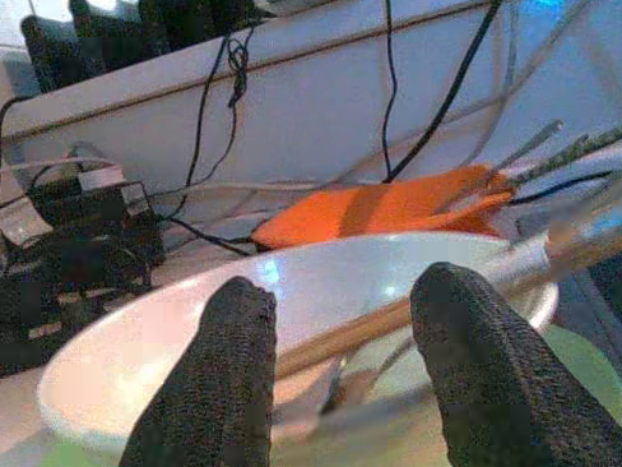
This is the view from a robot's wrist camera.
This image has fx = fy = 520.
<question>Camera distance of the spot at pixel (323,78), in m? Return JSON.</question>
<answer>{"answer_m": 0.528}</answer>
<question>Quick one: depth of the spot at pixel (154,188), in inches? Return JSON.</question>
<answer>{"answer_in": 24.6}</answer>
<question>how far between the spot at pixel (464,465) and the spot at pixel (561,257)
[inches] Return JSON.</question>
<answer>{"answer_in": 3.0}</answer>
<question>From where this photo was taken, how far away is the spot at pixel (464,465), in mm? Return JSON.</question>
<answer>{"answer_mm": 70}</answer>
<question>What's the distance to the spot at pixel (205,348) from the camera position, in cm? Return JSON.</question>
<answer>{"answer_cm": 7.4}</answer>
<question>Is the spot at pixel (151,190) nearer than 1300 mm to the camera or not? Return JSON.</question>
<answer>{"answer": true}</answer>
